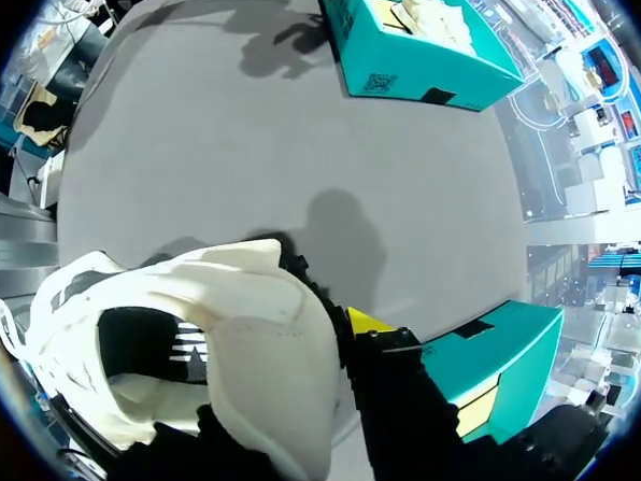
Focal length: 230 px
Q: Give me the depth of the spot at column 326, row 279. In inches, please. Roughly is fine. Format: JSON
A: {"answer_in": 11}
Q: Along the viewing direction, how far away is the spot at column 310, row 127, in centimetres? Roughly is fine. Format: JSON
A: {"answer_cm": 29}
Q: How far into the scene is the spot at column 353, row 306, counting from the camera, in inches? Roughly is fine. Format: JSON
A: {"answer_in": 12}
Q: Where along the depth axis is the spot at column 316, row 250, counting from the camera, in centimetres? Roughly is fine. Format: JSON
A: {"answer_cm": 29}
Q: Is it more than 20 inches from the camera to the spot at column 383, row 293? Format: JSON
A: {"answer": false}
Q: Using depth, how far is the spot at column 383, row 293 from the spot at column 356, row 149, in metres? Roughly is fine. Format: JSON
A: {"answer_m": 0.20}
